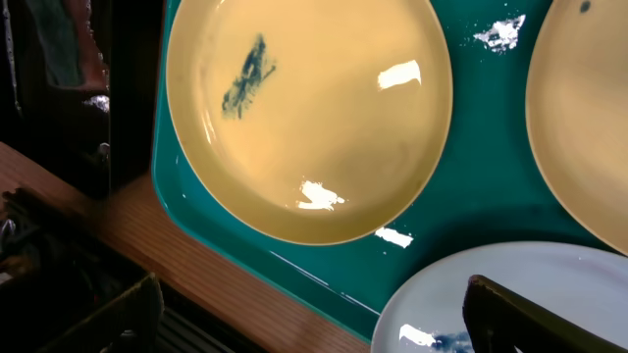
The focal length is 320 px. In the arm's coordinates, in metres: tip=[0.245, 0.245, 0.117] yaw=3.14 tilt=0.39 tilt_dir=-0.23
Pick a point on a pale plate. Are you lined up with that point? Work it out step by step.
Pale plate: at (308, 79)
Spot straight below the gripper: (383, 172)
Gap right in the image ≈ -0.051 m
Gap up in the image ≈ 0.055 m
Image right, in the arm's axes = (cos(yaw), sin(yaw)) = (cos(3.14), sin(3.14)) = (-1.000, 0.002)
Image up, in the arm's axes = (-sin(yaw), cos(yaw)) = (-0.002, -1.000)
Move = gap right × image right + gap up × image up = -0.051 × (-1.000, 0.002) + 0.055 × (-0.002, -1.000) = (0.051, -0.055) m
New position = tip + move = (0.245, 0.245) + (0.051, -0.055) = (0.296, 0.190) m
Distance to move = √(0.051² + (-0.055)²) = 0.075 m
Lined up (within 0.02 m)? 0.075 ≥ 0.02, so no
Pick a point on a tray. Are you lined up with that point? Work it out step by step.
Tray: at (485, 204)
Spot straight below the gripper: (383, 172)
Gap right in the image ≈ 0.059 m
Gap up in the image ≈ -0.012 m
Image right, in the arm's axes = (cos(yaw), sin(yaw)) = (cos(3.14), sin(3.14)) = (-1.000, 0.002)
Image up, in the arm's axes = (-sin(yaw), cos(yaw)) = (-0.002, -1.000)
Move = gap right × image right + gap up × image up = 0.059 × (-1.000, 0.002) + (-0.012) × (-0.002, -1.000) = (-0.059, 0.012) m
New position = tip + move = (0.245, 0.245) + (-0.059, 0.012) = (0.186, 0.257) m
Distance to move = √((-0.059)² + 0.012²) = 0.060 m
Lined up (within 0.02 m)? 0.060 ≥ 0.02, so no
